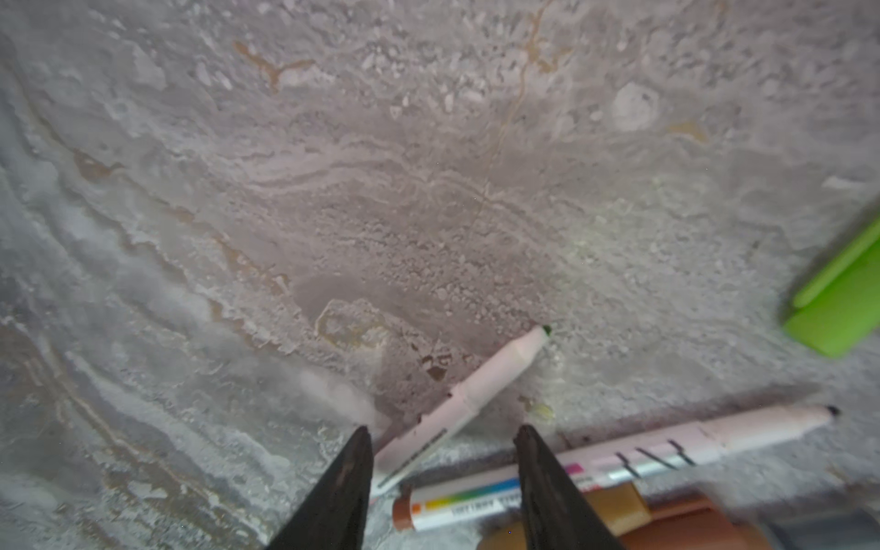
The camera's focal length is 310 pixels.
Estimate how far the white pen at (408, 449) sits to the left or right of the gripper tips.

1.1 cm to the left

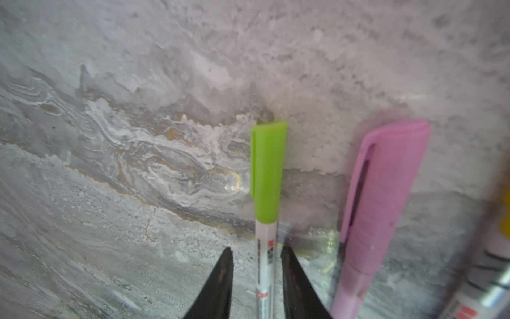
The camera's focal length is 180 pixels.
Estimate how far the green-capped pen sits to the left or right of the gripper tips.

0.5 cm to the right

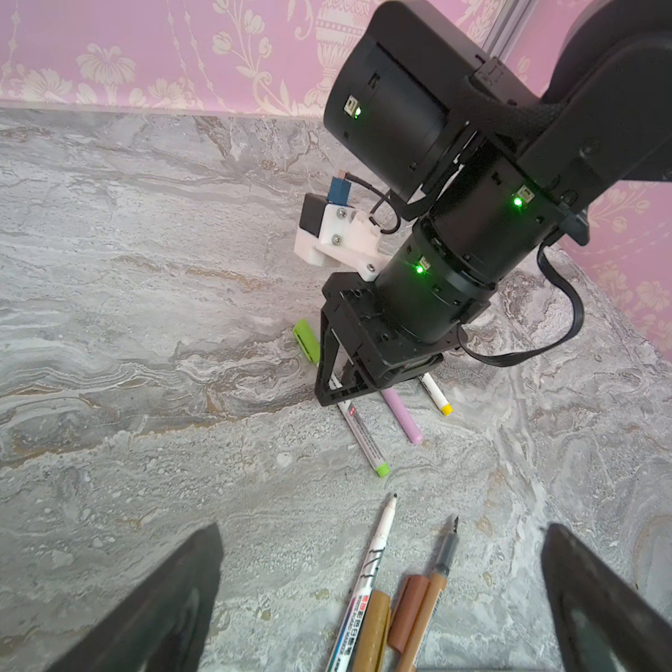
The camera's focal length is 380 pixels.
Estimate how far the pink pen at (399, 411) sits to the left or right of the gripper tips.

1.8 cm to the right

